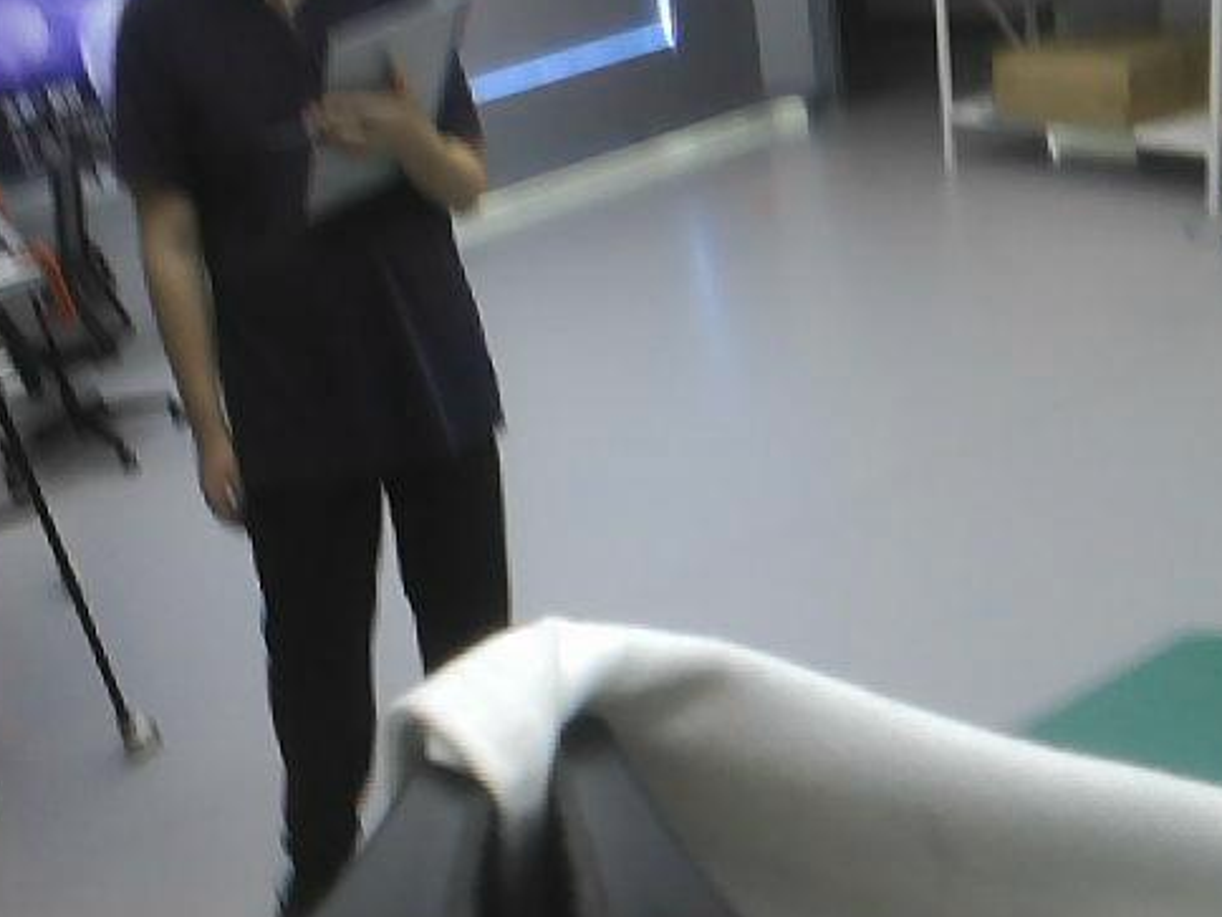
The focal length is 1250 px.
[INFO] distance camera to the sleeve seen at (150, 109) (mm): 1475
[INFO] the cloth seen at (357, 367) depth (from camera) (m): 1.64
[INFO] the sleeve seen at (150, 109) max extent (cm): 18
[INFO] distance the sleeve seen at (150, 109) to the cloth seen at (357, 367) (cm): 40
